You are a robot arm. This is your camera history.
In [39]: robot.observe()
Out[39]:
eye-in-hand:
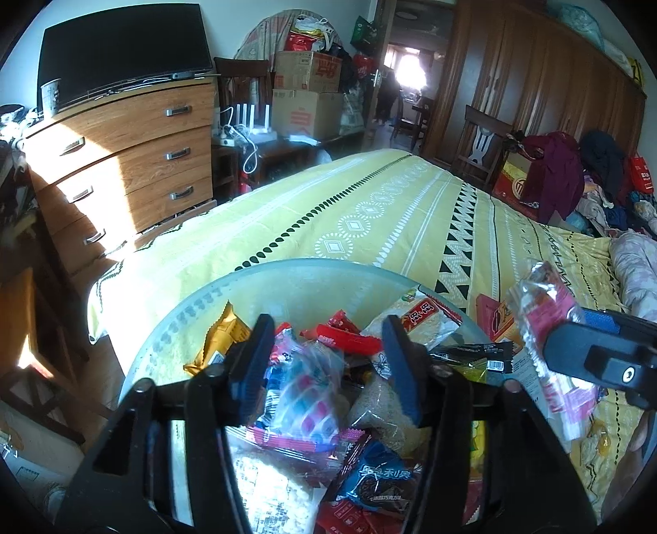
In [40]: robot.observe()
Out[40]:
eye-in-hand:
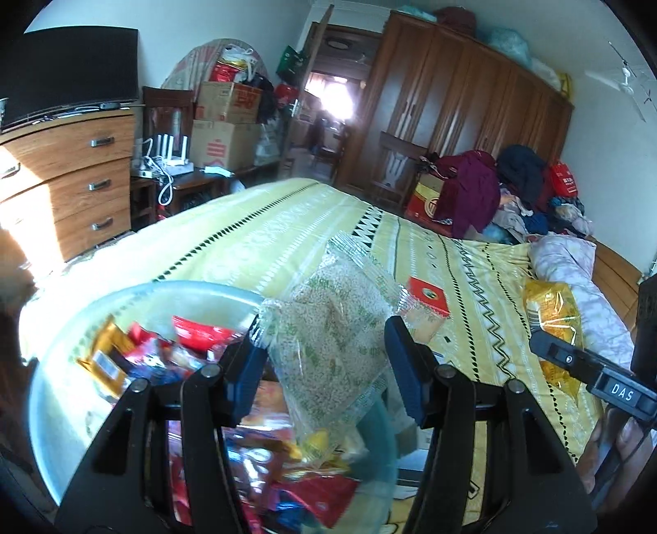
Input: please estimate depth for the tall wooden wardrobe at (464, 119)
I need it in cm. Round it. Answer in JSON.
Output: {"estimate_cm": 162}
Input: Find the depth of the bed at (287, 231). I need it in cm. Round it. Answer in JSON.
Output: {"estimate_cm": 75}
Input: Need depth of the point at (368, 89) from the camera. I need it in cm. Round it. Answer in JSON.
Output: {"estimate_cm": 174}
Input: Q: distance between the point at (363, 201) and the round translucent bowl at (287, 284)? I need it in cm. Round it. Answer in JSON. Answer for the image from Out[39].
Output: {"estimate_cm": 47}
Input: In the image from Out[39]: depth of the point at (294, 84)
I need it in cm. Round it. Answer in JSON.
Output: {"estimate_cm": 125}
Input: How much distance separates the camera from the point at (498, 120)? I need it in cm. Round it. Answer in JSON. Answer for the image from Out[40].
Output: {"estimate_cm": 150}
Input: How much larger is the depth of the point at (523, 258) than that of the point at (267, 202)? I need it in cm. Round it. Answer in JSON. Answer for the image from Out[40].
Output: {"estimate_cm": 27}
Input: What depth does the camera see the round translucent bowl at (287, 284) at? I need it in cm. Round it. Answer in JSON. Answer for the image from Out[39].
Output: {"estimate_cm": 25}
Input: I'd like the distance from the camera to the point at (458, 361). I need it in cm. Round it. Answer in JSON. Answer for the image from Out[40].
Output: {"estimate_cm": 50}
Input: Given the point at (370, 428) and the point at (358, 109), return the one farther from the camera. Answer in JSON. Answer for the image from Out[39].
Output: {"estimate": "point at (358, 109)"}
